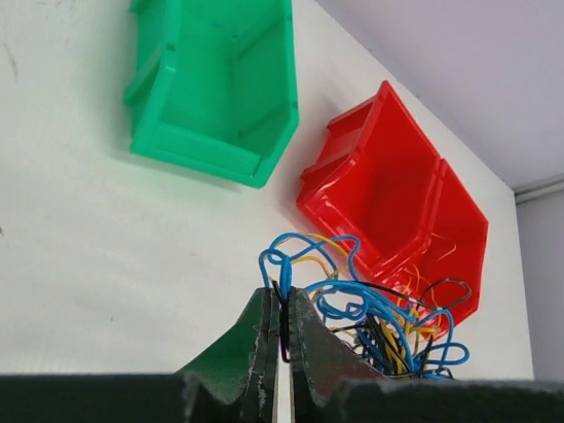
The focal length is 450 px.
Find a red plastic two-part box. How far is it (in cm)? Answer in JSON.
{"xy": [384, 194], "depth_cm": 54.4}
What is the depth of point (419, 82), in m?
0.70
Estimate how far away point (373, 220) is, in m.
0.52
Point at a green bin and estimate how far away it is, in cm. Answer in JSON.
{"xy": [212, 100], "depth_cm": 41.4}
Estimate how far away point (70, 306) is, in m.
0.30
